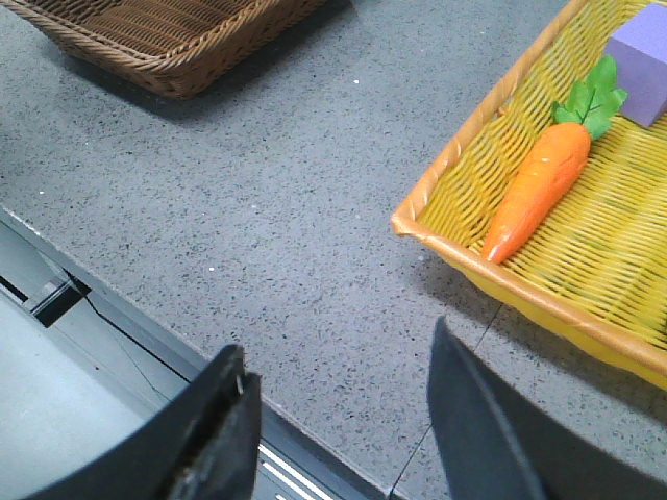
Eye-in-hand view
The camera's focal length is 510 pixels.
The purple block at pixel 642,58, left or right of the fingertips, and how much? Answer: Right 9.0 inches
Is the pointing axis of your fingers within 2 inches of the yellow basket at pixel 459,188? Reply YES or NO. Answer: NO
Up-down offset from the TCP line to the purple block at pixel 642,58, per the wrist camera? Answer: Up 2.4 inches
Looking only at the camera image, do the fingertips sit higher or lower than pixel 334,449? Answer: Higher
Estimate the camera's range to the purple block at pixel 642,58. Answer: 15.2 inches
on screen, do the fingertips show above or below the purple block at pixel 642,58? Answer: Below
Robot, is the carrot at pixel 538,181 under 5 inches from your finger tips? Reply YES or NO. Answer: NO
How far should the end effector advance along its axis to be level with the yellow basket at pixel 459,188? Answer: 9.1 inches
